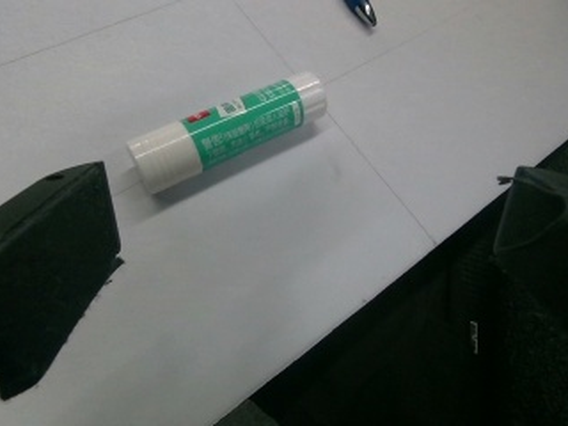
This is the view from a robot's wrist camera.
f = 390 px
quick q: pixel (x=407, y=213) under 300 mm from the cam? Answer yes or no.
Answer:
Yes.
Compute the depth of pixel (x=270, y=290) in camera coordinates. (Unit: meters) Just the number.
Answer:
0.17
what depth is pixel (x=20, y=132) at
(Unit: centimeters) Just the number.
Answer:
18
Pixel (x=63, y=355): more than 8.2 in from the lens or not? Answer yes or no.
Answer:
No.
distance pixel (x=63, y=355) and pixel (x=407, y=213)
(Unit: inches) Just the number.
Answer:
7
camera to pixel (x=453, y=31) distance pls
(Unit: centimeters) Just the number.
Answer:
26
